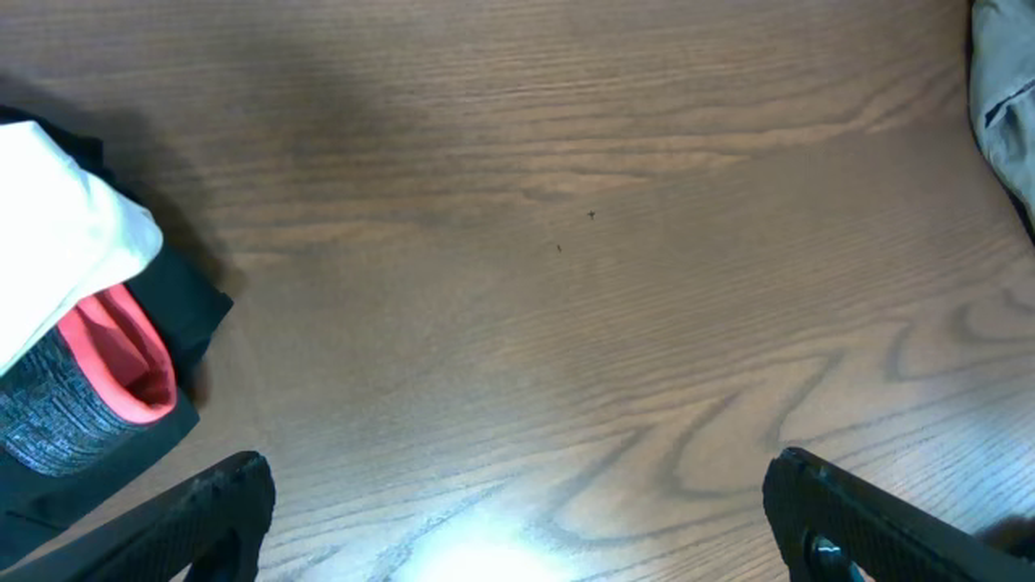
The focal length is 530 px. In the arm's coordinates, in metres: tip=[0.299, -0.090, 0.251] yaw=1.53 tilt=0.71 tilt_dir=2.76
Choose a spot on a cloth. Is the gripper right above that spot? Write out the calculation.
Cloth: at (81, 240)
Where the gripper would land: (409, 420)
Error right in the picture: about -0.144 m
Error up in the picture: about 0.076 m
Picture right, in the arm's axes = (cos(yaw), sin(yaw)) = (cos(1.53), sin(1.53)) = (0.041, 0.999)
Picture up, in the arm's axes = (-sin(yaw), cos(yaw)) = (-0.999, 0.041)
Move = error right * picture right + error up * picture up = -0.144 * (0.041, 0.999) + 0.076 * (-0.999, 0.041) = (-0.082, -0.141) m
Goal = tip + move = (0.299, -0.090) + (-0.082, -0.141) = (0.217, -0.231) m
Distance to move = sqrt((-0.082)^2 + (-0.141)^2) = 0.163 m
Lined up (within 0.02 m)? 0.163 >= 0.02, so no
